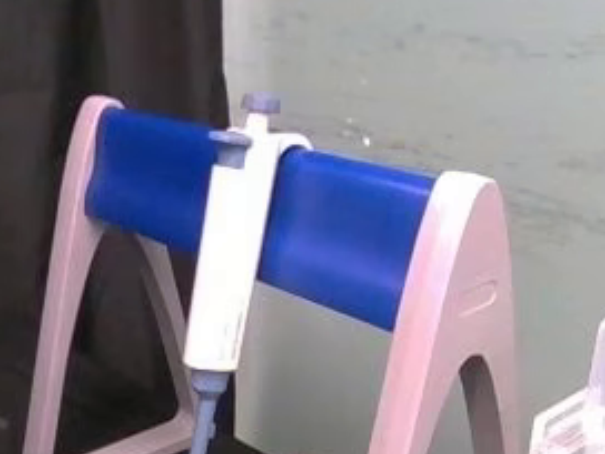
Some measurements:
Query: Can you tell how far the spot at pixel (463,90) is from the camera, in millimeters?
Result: Estimated at 821 millimeters.
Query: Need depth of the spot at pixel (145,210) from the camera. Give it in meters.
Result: The camera is 0.517 meters from the spot at pixel (145,210).
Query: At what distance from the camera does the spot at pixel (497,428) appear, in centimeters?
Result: The depth is 43.2 centimeters.
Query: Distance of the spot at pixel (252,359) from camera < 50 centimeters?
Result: no
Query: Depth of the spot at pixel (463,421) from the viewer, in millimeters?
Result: 899 millimeters from the camera.
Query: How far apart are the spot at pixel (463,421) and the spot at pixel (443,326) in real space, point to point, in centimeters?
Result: It comes to 56.0 centimeters.
